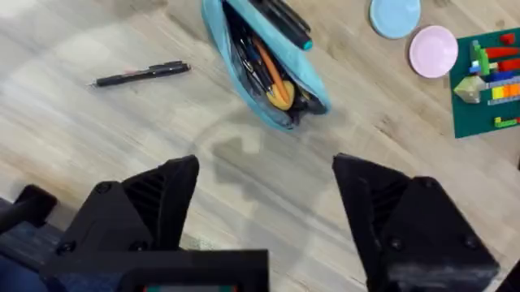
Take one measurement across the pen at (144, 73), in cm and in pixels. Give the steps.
Physical size ≈ 13.6 cm
Edge pixels: (94, 85), (189, 64)
Size in the image = √((189 - 94)² + (85 - 64)²) = 97 px
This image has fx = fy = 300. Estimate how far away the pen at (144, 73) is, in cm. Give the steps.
Distance from the camera = focal length · physical size / size in the image = 300 · 13.6 / 97 = 42.1 cm
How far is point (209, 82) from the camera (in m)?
0.442
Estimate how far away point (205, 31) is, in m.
0.432
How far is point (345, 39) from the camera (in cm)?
45.5
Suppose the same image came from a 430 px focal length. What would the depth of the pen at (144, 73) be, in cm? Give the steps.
Distance from the camera = focal length · physical size / size in the image = 430 · 13.6 / 97 = 60.3 cm
